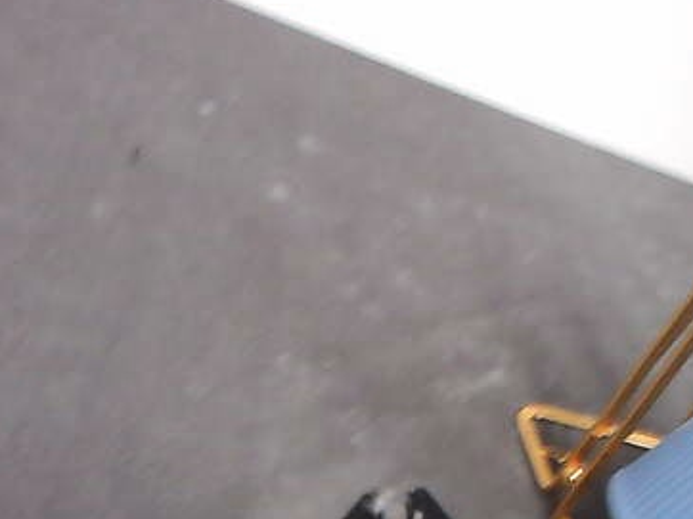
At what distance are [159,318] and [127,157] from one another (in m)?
0.12

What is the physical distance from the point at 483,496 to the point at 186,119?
0.939ft

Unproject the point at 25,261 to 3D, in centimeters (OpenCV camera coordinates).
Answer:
(-13.0, 0.1, 36.4)

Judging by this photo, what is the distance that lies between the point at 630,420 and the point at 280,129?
1.013 feet

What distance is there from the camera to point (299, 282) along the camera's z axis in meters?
0.43

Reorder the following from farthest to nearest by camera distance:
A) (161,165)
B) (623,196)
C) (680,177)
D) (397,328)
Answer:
(680,177), (623,196), (161,165), (397,328)

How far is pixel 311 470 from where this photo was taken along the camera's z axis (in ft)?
1.07

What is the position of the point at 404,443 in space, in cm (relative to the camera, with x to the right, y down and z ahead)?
(2.4, 7.7, 36.0)

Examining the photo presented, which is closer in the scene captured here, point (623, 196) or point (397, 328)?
point (397, 328)

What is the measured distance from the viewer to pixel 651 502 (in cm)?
28.7

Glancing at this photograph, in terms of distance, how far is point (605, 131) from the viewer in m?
0.77

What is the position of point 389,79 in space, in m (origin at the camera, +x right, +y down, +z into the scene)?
(0.035, -0.144, 0.705)

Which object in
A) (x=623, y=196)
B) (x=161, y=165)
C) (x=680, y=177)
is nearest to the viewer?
(x=161, y=165)

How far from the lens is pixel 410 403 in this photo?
383 mm

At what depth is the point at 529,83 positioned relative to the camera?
29.45 inches

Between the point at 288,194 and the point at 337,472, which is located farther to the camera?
the point at 288,194

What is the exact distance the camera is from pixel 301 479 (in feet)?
1.06

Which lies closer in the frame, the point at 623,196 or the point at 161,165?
the point at 161,165

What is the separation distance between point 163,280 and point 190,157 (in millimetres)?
116

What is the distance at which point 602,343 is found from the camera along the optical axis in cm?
49.5

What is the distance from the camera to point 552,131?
76.4 centimetres

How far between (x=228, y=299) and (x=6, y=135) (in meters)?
0.14

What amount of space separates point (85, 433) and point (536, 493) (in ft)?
0.62
